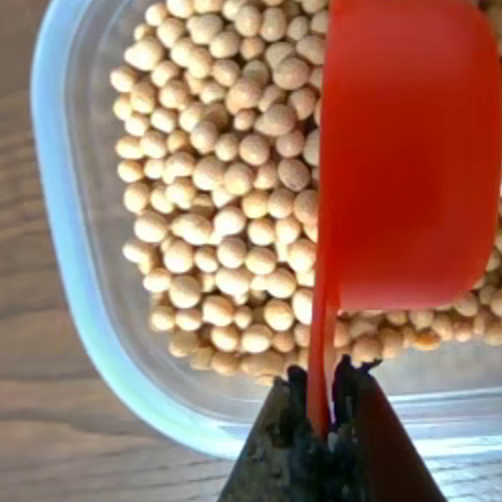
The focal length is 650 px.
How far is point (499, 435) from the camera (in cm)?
12.1
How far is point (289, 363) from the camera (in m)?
0.147
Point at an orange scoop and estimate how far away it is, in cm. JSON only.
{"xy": [413, 95], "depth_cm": 10.3}
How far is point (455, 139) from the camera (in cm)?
10.4
